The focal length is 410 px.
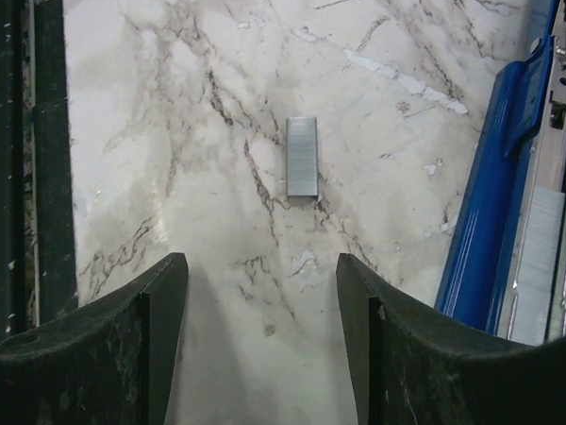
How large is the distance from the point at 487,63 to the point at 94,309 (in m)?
0.188

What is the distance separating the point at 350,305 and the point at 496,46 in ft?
0.484

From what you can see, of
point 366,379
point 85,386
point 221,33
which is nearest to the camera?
point 85,386

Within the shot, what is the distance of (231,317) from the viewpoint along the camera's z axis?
152 mm

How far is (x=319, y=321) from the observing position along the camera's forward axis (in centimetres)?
15.1

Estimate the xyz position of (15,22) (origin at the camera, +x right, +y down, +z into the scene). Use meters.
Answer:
(-0.134, -0.095, 0.201)

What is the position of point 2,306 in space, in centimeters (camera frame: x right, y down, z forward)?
(-10.8, 3.6, 15.6)

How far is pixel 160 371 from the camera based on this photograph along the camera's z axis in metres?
0.113

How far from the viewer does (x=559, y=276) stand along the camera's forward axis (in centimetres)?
12.6

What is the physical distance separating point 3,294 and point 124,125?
84mm

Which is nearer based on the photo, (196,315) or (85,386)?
(85,386)

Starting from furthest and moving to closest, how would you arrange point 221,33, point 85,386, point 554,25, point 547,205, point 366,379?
1. point 221,33
2. point 554,25
3. point 547,205
4. point 366,379
5. point 85,386

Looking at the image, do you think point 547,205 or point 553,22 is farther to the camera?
point 553,22

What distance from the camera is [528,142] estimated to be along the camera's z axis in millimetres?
151

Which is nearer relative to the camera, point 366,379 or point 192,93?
point 366,379

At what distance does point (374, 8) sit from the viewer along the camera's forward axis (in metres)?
0.197

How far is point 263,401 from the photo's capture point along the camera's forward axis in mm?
143

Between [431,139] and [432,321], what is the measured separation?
0.109 m

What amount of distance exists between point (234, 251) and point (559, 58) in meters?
0.145

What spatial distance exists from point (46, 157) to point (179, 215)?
6.8 cm

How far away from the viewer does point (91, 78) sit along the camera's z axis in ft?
0.615

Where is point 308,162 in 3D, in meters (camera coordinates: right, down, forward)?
(0.011, -0.020, 0.170)

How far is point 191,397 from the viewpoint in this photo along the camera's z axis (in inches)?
5.66
